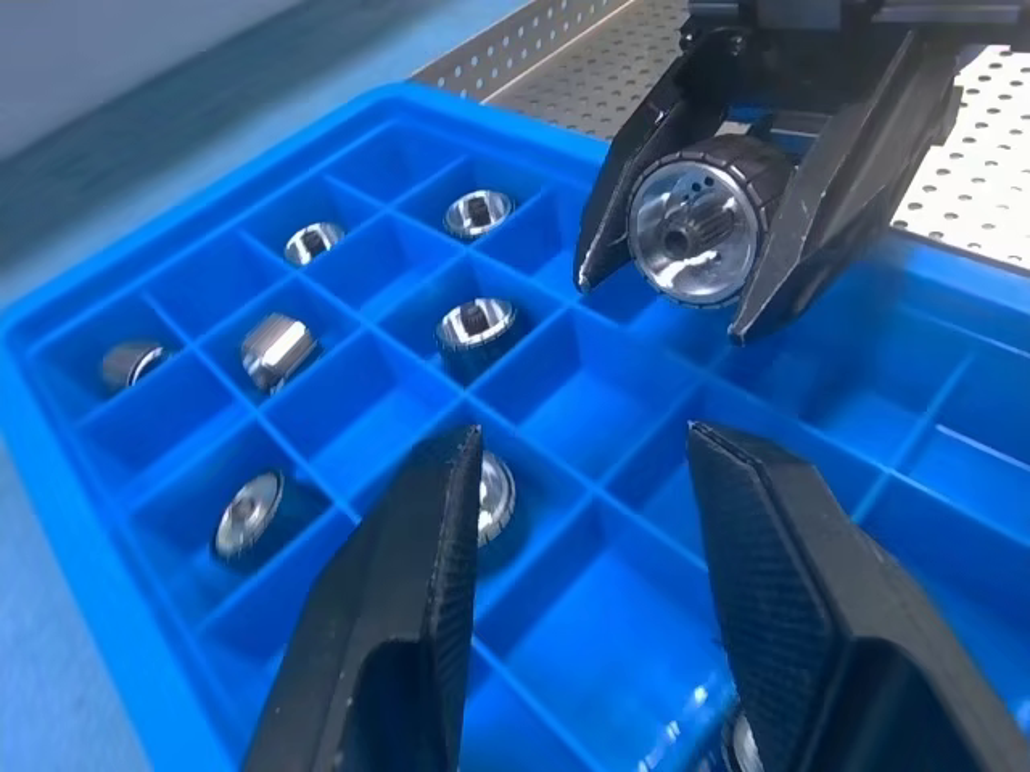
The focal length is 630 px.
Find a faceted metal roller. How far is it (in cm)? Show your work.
Location: (280, 344)
Opposite edges: (251, 375), (302, 324)
Apparent size = √((302 - 251)² + (375 - 324)²) = 72 px
Actual size ≈ 2.8 cm
Distance = focal length · actual size / apparent size = 630 · 2.8 / 72 = 24.5 cm
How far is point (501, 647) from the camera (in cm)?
17.9
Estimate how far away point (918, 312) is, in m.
0.184
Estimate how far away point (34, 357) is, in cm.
24.9
